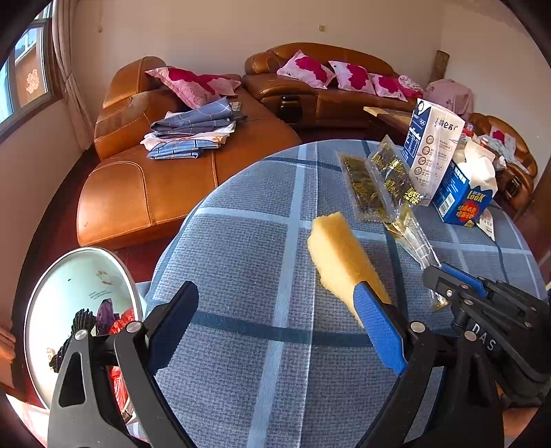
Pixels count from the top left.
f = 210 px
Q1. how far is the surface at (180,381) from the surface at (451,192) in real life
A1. 335mm

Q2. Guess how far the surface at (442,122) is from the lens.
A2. 152mm

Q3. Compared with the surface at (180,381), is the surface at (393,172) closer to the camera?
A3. no

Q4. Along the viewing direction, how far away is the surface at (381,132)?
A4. 1101mm

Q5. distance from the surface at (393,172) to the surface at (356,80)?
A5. 2173mm

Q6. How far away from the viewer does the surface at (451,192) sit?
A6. 199mm

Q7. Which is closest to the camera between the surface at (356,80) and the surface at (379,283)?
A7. the surface at (379,283)

